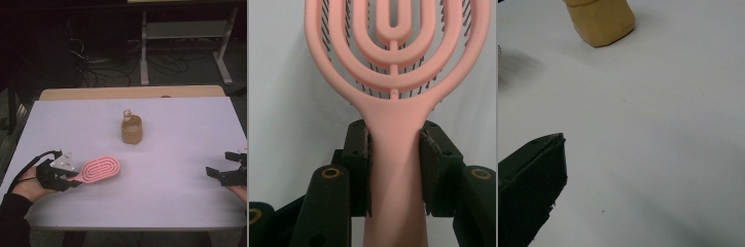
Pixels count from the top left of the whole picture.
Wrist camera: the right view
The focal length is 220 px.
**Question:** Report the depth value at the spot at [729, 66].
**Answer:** about 216 mm

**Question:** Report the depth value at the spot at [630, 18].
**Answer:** about 307 mm

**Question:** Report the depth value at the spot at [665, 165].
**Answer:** about 168 mm

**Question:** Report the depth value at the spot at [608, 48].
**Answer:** about 306 mm

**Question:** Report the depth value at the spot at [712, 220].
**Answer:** about 133 mm

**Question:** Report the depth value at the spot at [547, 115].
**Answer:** about 249 mm

